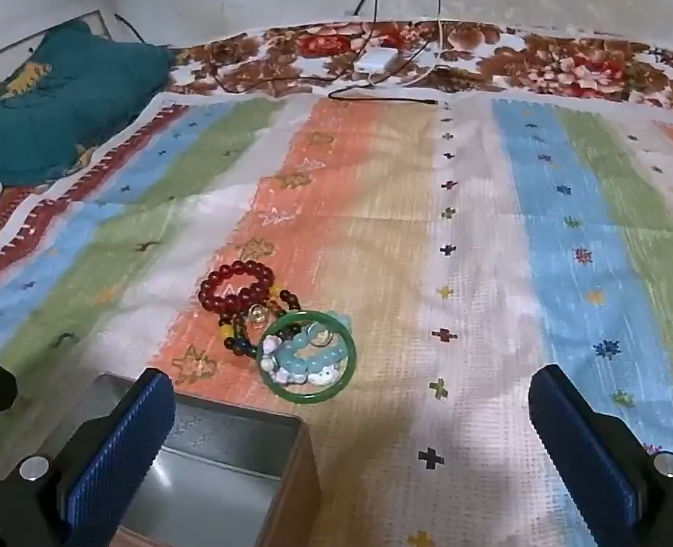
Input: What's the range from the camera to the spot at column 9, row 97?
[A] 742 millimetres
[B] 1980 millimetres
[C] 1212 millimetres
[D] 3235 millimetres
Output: A
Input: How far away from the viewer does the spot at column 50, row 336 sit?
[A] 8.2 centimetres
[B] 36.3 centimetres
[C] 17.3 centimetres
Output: B
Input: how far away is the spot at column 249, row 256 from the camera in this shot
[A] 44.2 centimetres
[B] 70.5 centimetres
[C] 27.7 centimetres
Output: A
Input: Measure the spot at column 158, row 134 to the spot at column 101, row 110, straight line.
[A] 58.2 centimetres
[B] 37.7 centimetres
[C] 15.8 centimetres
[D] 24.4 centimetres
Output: C
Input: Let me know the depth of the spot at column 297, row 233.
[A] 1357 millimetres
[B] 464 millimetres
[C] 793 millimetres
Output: B
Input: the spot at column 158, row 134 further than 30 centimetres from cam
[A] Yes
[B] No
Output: A
